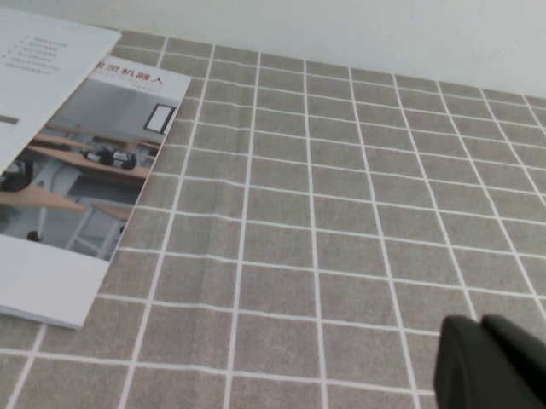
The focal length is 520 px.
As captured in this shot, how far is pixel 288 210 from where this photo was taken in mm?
375

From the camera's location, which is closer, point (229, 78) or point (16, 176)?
point (16, 176)

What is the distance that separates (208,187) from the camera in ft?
1.24

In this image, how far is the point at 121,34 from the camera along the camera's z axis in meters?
0.53

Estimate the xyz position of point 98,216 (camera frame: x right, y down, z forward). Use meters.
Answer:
(-0.109, 0.000, 0.329)

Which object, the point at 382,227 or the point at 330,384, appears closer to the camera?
the point at 330,384

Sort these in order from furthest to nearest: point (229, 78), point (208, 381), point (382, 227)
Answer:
point (229, 78) > point (382, 227) > point (208, 381)

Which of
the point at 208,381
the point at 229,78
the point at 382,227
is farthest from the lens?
the point at 229,78

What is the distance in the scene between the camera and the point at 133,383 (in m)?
0.26

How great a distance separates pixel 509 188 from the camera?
0.45m

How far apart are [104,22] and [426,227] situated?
394 mm

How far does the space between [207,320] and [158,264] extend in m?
0.05

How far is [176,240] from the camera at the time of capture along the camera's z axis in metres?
0.33

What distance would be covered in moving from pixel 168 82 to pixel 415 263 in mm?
274

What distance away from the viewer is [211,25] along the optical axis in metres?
0.55

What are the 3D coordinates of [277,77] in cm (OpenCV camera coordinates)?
(0.7, -14.0, 52.5)

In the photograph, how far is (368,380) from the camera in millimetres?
281

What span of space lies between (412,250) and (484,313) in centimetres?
6.2

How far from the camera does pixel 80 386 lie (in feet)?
0.82

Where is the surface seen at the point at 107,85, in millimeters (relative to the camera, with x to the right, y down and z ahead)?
(-140, -111, 444)

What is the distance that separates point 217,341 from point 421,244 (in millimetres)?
171

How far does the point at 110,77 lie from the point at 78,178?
146 mm

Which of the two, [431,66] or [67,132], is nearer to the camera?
[67,132]
